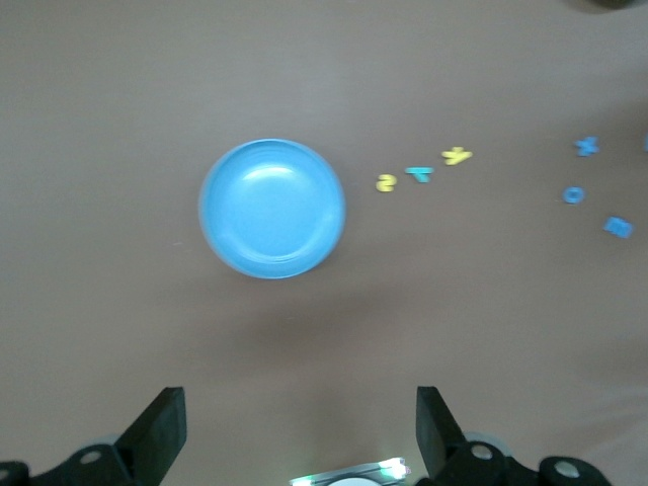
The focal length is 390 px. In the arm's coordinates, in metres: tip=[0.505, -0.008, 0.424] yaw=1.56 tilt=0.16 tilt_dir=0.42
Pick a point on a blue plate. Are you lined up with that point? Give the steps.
Blue plate: pixel (270, 208)
Where the gripper would land: (301, 224)
Gap right in the image ≈ -0.042 m
Gap up in the image ≈ 0.026 m
Image right, in the arm's axes = (cos(yaw), sin(yaw)) = (cos(1.56), sin(1.56)) = (0.011, 1.000)
Image up, in the arm's axes = (-sin(yaw), cos(yaw)) = (-1.000, 0.011)
Move = gap right × image right + gap up × image up = -0.042 × (0.011, 1.000) + 0.026 × (-1.000, 0.011) = (-0.026, -0.042) m
Goal = tip + move = (0.505, -0.008) + (-0.026, -0.042) = (0.479, -0.050) m
Length of the move = √((-0.026)² + (-0.042)²) = 0.049 m
Lined up (within 0.02 m)? 0.049 ≥ 0.02, so no
